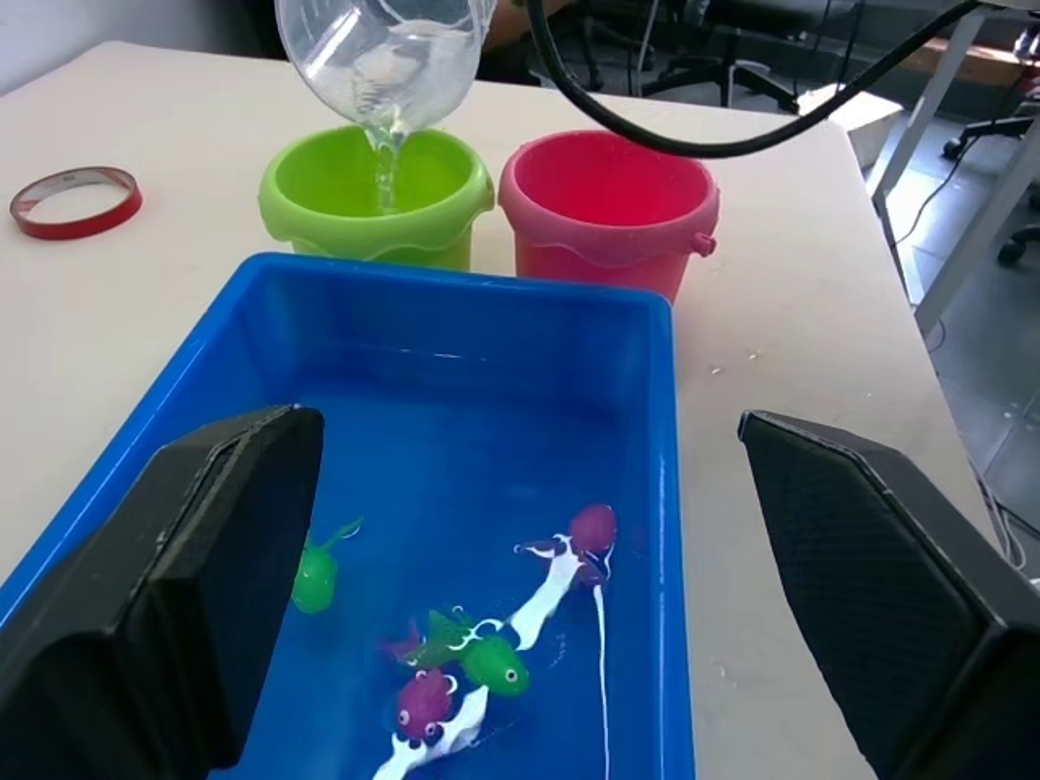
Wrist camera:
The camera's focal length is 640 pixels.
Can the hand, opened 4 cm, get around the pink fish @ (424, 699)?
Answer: yes
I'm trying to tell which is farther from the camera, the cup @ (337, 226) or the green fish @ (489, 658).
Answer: I think the cup.
